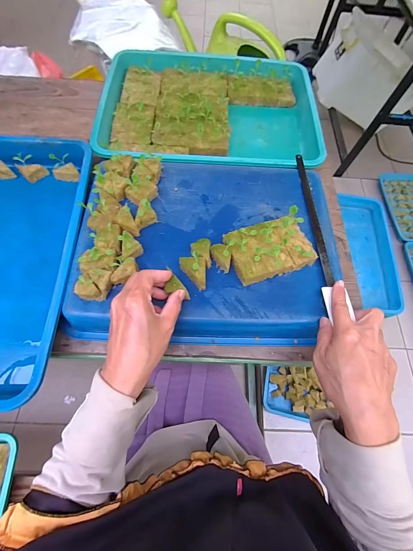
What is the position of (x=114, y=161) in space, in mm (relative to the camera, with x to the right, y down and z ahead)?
(-138, -172, 389)

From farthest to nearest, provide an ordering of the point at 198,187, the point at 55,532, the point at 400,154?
the point at 400,154, the point at 198,187, the point at 55,532

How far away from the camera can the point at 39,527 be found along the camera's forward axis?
0.226 meters

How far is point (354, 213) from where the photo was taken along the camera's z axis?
0.913 meters

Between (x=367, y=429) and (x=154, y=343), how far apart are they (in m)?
0.215

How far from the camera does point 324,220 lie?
15.56 inches

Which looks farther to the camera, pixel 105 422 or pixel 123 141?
pixel 123 141

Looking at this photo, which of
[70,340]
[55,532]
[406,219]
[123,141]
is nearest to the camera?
[55,532]

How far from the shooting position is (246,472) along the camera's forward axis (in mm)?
370

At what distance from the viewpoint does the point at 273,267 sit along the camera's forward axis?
1.131ft

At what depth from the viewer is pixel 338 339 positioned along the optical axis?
279 millimetres

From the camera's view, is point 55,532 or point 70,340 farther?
point 70,340

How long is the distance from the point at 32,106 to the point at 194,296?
546 millimetres

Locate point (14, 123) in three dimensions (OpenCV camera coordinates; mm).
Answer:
(-379, -300, 510)

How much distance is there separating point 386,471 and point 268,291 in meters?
0.212

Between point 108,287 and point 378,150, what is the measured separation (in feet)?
6.346

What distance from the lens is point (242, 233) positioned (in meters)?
0.361

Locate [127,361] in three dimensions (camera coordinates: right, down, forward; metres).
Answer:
(-0.076, 0.083, 0.249)

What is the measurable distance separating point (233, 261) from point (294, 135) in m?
0.352

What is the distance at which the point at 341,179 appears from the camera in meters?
1.414

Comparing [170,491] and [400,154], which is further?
[400,154]

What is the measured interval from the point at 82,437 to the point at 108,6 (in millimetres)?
1148

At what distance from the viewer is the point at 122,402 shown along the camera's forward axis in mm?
242
